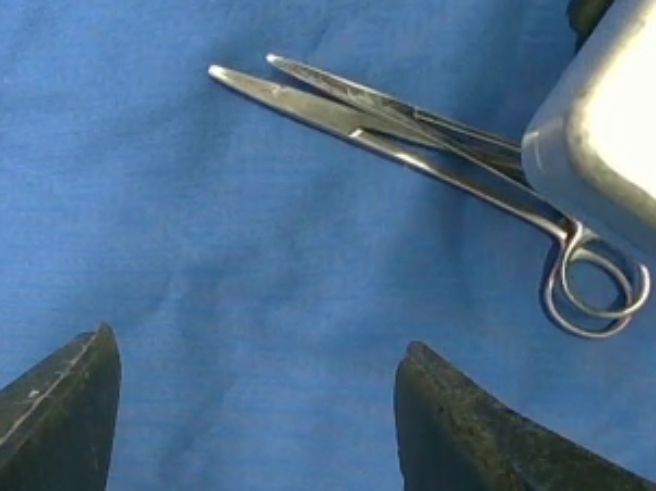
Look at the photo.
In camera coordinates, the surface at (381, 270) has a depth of 24 centimeters.
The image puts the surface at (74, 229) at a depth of 22 centimeters.
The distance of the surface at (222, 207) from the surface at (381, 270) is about 5 centimeters.
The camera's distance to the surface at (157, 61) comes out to 23 centimeters.
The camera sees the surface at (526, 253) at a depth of 25 centimeters.
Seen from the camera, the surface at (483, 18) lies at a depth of 25 centimeters.
